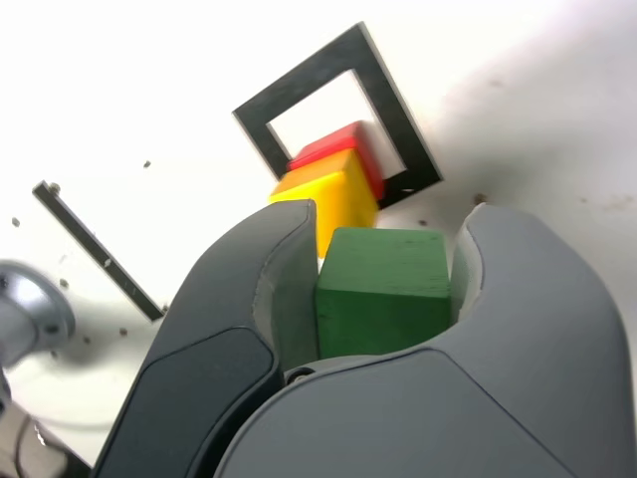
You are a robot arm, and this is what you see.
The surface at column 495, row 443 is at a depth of 4.9 centimeters.
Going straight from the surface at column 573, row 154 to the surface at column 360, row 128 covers 12.7 centimeters.
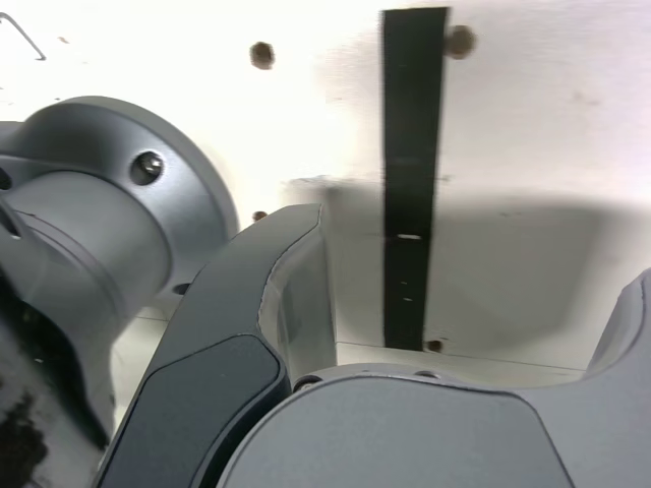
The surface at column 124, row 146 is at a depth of 14.9 centimeters.
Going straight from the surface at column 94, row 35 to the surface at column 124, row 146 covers 4.1 centimeters.
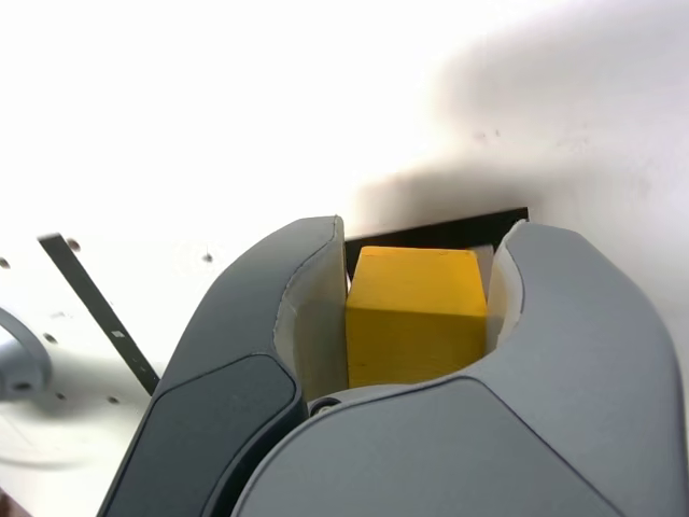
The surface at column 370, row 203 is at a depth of 21.5 centimeters.
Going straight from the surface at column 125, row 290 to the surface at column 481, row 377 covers 27.0 centimeters.
